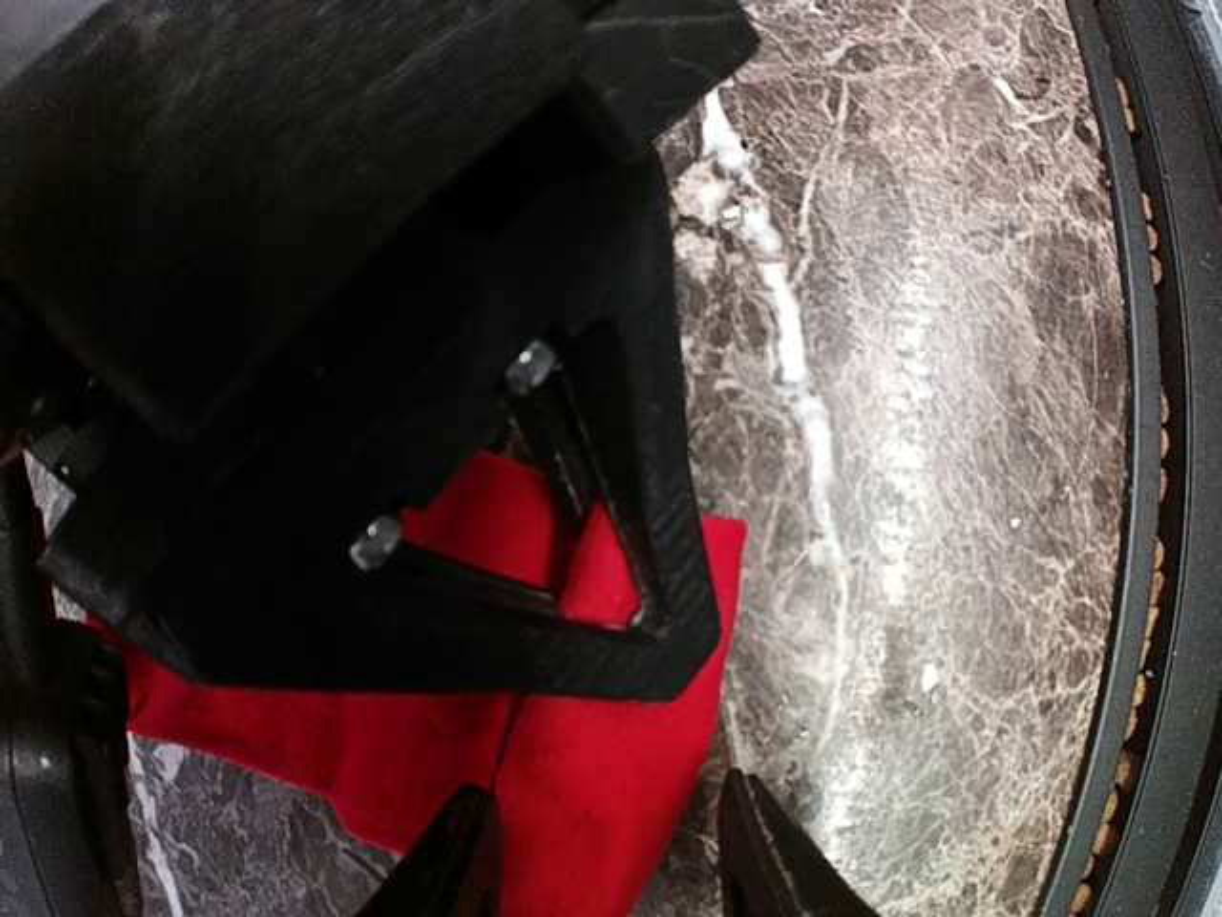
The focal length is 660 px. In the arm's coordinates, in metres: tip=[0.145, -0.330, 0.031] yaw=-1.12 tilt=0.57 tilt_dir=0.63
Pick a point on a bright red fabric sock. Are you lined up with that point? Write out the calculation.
Bright red fabric sock: at (596, 778)
Spot straight below the gripper: (612, 791)
Offset right in the image ≈ -0.003 m
Offset up in the image ≈ 0.003 m
Image right, in the arm's axes = (cos(yaw), sin(yaw)) = (cos(-1.12), sin(-1.12)) = (0.436, -0.900)
Image up, in the arm's axes = (-sin(yaw), cos(yaw)) = (0.900, 0.436)
Move = offset right * image right + offset up * image up = -0.003 * (0.436, -0.900) + 0.003 * (0.900, 0.436) = (0.001, 0.004) m
Target = tip + move = (0.145, -0.330) + (0.001, 0.004) = (0.146, -0.326) m
Distance to move = sqrt(0.001^2 + 0.004^2) = 0.004 m
Lined up (within 0.02 m)? 0.004 < 0.02, so yes
